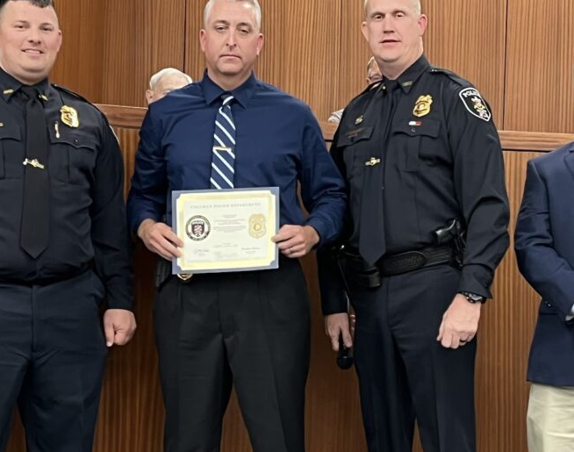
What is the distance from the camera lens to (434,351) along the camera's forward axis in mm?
2848

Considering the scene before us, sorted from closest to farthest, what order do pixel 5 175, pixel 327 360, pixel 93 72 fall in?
pixel 5 175, pixel 327 360, pixel 93 72

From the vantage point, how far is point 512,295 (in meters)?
3.44

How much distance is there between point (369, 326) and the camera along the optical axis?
2.94 meters

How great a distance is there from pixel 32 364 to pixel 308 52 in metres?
3.84

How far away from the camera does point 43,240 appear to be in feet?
8.94

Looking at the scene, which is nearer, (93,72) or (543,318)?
(543,318)

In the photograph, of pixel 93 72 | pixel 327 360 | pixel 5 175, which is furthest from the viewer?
pixel 93 72

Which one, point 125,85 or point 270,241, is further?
point 125,85

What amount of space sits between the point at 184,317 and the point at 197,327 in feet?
0.15

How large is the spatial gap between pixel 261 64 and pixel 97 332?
3.66 metres

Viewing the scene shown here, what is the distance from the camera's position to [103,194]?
2.95 metres

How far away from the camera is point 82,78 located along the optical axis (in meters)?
6.24

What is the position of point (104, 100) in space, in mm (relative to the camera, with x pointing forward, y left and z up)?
(6501, 1095, 751)

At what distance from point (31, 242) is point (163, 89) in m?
2.03

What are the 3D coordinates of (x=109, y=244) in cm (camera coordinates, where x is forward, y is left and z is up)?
(296, 48, -5)

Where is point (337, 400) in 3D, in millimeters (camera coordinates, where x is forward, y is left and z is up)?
(3409, -159, -550)

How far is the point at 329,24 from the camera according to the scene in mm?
6247

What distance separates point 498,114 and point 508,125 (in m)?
0.09

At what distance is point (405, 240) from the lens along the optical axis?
287cm

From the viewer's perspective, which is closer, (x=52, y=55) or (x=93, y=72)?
(x=52, y=55)

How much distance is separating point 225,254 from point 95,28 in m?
3.90

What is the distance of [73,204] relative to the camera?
9.22 ft
